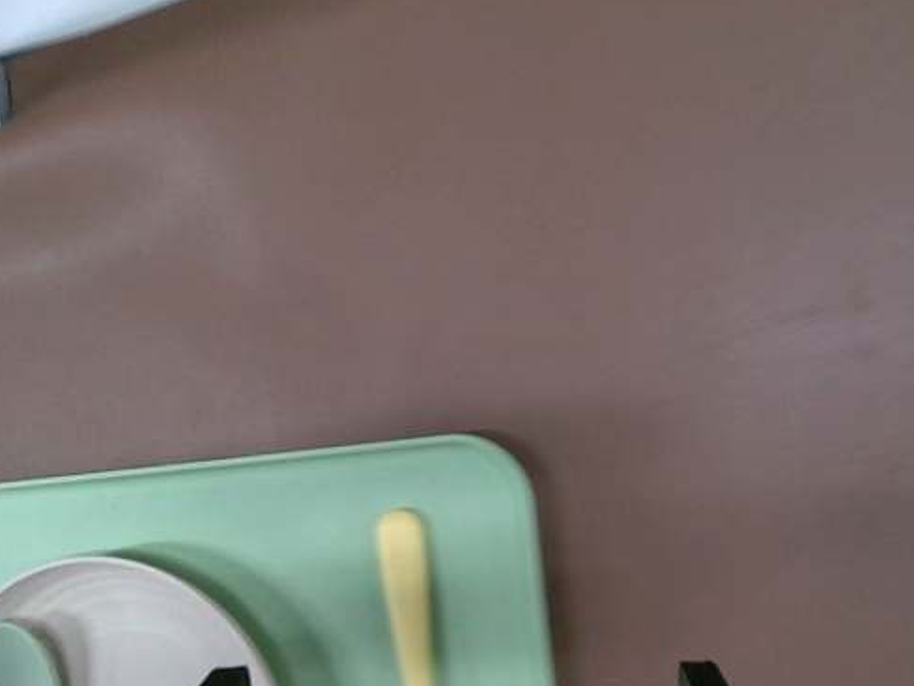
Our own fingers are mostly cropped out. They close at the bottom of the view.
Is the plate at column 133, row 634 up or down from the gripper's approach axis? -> It's down.
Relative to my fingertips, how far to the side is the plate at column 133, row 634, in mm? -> It's 182 millimeters to the left.
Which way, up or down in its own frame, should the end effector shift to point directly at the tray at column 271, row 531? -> Move the gripper down.
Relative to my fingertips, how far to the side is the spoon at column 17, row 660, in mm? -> It's 241 millimeters to the left.
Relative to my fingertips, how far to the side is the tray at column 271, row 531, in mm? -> It's 106 millimeters to the left.
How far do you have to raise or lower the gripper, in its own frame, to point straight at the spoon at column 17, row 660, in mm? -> Move the gripper 90 millimeters down.
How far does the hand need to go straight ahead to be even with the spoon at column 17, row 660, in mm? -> 195 millimeters more.
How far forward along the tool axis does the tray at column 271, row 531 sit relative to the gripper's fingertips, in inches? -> About 7.5 inches.
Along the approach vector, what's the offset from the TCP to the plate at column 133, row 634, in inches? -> Roughly 7.8 inches ahead of the tips.
